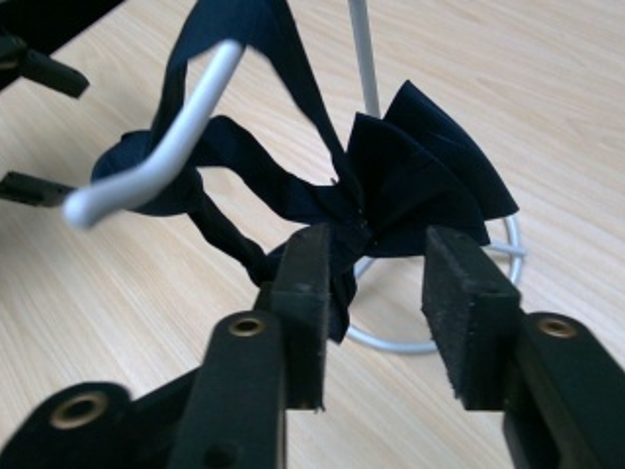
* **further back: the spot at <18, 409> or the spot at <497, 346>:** The spot at <18, 409>
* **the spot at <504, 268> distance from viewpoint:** 24.7 cm
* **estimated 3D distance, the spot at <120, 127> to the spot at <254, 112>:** 12.5 cm
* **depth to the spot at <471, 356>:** 7.4 cm
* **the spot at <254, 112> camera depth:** 35.4 cm
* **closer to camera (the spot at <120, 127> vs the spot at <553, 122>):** The spot at <553, 122>
